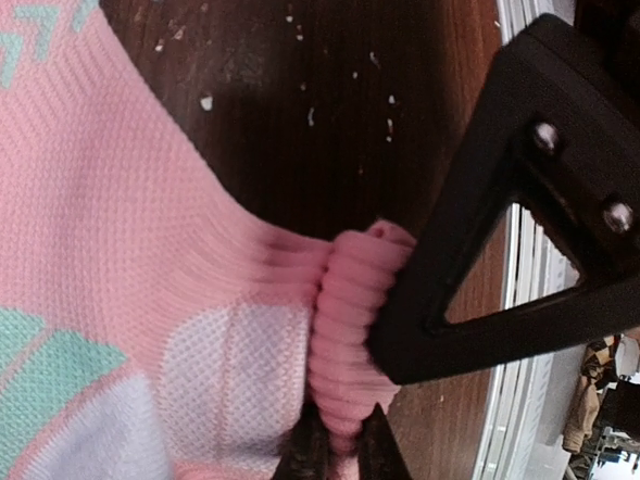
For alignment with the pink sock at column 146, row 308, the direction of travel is left.
